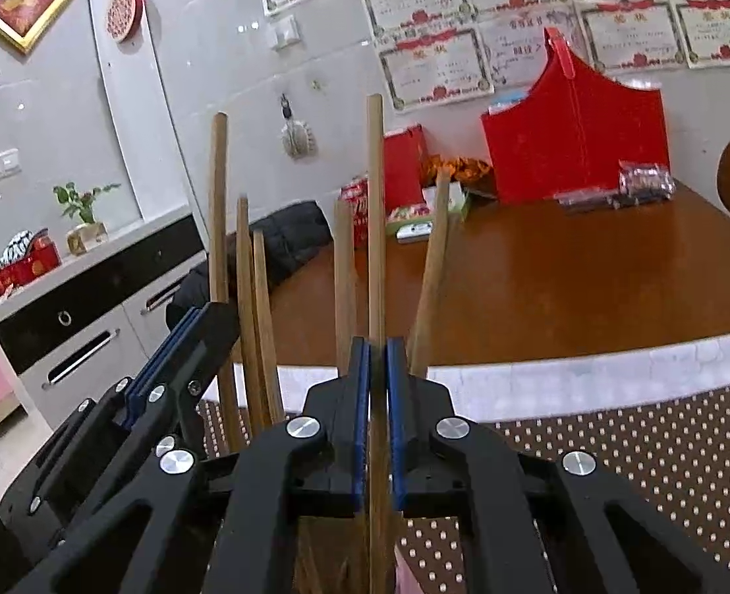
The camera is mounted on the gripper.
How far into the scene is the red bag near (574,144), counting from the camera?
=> ~722 millimeters
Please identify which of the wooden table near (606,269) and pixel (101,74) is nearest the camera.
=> the wooden table near (606,269)
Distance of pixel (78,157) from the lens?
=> ~1225 millimeters
